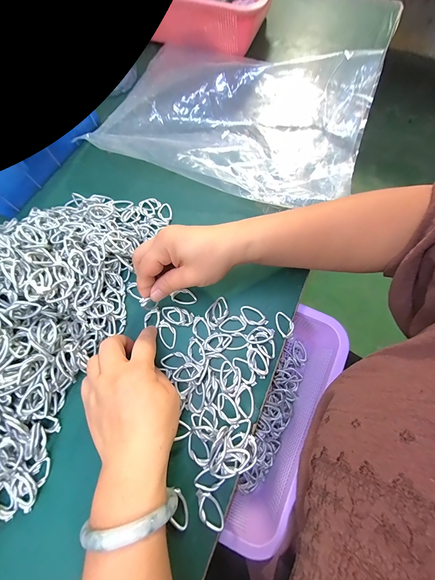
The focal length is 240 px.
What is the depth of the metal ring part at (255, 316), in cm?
28.5
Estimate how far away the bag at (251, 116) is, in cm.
36.7
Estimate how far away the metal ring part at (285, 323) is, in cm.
28.0
